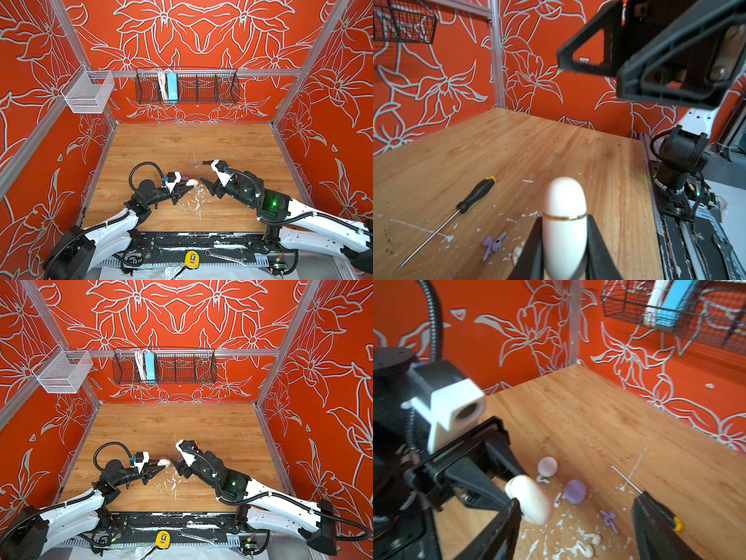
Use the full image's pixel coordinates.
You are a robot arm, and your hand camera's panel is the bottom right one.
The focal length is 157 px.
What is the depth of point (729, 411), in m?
0.491
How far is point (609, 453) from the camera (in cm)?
45.9
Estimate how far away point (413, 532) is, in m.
0.297
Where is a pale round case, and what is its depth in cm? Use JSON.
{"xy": [547, 466], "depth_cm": 39.5}
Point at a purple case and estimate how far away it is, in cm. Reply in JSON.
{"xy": [575, 494], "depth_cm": 34.9}
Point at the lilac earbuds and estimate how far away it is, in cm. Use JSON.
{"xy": [610, 518], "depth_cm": 33.2}
